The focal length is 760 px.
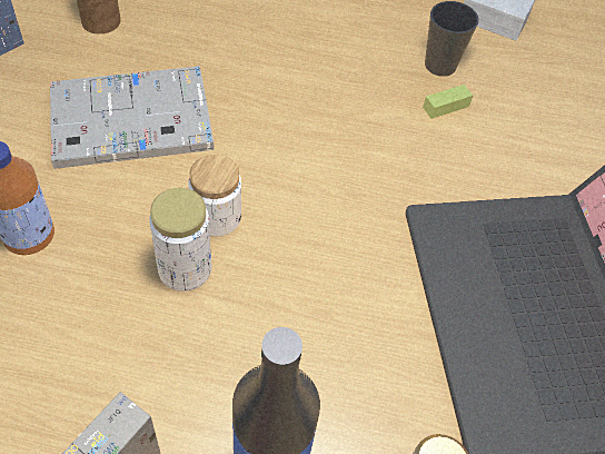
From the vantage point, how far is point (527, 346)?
2.953 ft

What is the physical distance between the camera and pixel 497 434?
0.840m

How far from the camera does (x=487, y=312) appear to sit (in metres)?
0.923

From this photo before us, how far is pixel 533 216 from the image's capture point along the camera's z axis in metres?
1.008

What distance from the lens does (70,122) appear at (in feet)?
3.411

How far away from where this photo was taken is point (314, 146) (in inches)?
42.01

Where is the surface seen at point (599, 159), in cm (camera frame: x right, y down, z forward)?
(42.1, -9.6, 108.7)

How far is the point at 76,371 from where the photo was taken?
2.816 feet

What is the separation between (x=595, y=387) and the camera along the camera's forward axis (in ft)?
2.878

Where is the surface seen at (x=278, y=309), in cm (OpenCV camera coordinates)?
(-2.9, 10.0, 91.9)

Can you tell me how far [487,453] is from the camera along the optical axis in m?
0.827
